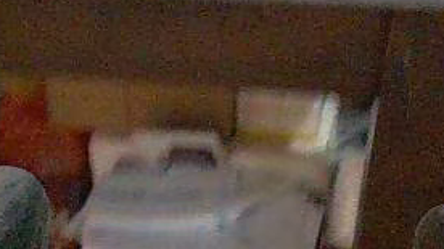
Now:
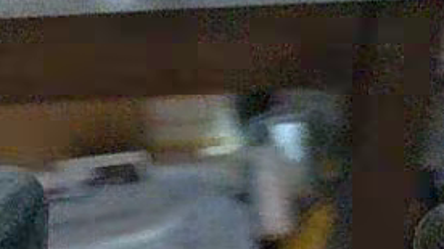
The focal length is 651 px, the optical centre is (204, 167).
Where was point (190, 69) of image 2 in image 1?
[170, 61]
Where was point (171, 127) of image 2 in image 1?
[263, 115]
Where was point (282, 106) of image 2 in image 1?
hidden
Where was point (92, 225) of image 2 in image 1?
[154, 202]
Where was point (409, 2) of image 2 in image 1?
[421, 12]
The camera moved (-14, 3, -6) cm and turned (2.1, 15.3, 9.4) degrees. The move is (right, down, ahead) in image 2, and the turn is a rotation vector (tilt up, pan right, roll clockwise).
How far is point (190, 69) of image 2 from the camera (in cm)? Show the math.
In image 1: (170, 61)
Lens distortion: small
Without the rotation = (170, 61) rotated by (-2.1, -15.3, -9.4) degrees = (-26, 102)
Shift in x = -26 - 190 = -216 px
Pixels from centre = -26 - 204 = -230 px
Depth = (focal length × move right - pixels from centre × move ahead) / shift = (651 × (-14) - (-230) × (-6)) / (-216) = (-9114 - 1380) / (-216) = -10494 / (-216) = 48.6 cm
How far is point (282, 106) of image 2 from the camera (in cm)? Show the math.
In image 1: hidden, so can't triangulate
Depth by eye ≈ 113.9 cm
